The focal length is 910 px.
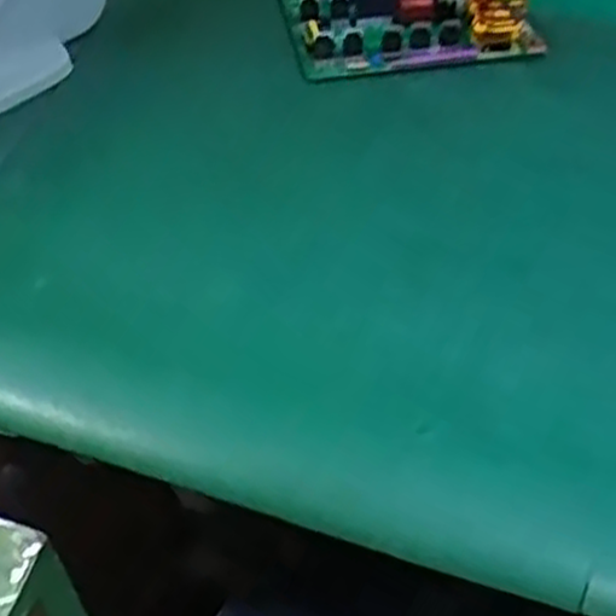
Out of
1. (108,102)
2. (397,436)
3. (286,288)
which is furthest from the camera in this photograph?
(108,102)

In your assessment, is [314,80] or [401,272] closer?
[401,272]

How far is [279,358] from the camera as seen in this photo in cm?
57.2

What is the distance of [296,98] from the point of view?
677mm

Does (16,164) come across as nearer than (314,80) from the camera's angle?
Yes

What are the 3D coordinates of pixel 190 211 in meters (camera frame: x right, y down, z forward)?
(-0.078, -0.064, 0.601)

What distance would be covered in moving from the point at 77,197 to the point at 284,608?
322 mm

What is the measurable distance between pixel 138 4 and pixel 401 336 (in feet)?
1.209

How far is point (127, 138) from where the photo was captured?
2.089 ft

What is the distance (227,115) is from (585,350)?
295 mm

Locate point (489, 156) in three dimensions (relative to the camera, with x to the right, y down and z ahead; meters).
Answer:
(0.138, -0.115, 0.697)

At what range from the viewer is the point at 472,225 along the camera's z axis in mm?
661

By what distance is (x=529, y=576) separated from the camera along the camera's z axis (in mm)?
487

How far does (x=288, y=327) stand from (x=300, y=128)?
159 millimetres

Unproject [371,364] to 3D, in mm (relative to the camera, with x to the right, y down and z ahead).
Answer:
(39, 35, 571)

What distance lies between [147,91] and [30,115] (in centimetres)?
9.2

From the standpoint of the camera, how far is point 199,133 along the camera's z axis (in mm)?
635

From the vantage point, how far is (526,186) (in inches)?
27.33

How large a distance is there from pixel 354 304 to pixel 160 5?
33.0 cm

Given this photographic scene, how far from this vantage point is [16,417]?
519 millimetres

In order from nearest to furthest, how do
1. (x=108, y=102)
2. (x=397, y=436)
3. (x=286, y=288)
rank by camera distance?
(x=397, y=436), (x=286, y=288), (x=108, y=102)

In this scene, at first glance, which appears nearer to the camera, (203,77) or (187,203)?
(187,203)

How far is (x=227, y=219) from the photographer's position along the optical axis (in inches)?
23.99
